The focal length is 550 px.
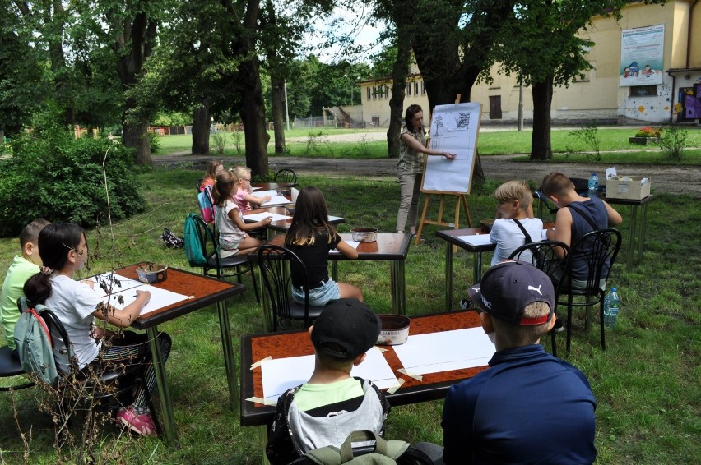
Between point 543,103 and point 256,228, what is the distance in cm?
1224

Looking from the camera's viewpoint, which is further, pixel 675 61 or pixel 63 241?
pixel 675 61

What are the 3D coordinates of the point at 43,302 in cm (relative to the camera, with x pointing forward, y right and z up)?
(272, -154, -35)

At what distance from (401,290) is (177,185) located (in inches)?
435

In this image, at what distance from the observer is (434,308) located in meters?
5.03

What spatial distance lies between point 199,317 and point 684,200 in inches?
318

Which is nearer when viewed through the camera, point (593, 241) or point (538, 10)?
point (593, 241)

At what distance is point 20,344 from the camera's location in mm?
2752

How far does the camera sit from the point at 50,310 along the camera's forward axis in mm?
2674

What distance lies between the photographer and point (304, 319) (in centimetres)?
357

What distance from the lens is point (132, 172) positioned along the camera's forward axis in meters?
10.1

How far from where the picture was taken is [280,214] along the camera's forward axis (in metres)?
5.53

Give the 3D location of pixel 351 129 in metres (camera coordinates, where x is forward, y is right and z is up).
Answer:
(55.12, 0.12, 10.44)

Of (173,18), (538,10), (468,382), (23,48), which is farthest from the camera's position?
(23,48)

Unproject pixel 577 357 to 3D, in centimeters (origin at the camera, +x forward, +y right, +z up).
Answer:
(398, 165, -92)

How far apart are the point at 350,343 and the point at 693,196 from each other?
9.58m

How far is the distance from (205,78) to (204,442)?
10020 millimetres

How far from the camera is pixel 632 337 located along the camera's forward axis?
432 cm

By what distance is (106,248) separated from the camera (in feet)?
24.9

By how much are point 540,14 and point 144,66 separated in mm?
9347

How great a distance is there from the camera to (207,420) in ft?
11.1

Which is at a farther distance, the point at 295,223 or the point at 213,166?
the point at 213,166

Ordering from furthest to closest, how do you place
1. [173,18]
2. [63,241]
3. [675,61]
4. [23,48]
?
[675,61]
[23,48]
[173,18]
[63,241]
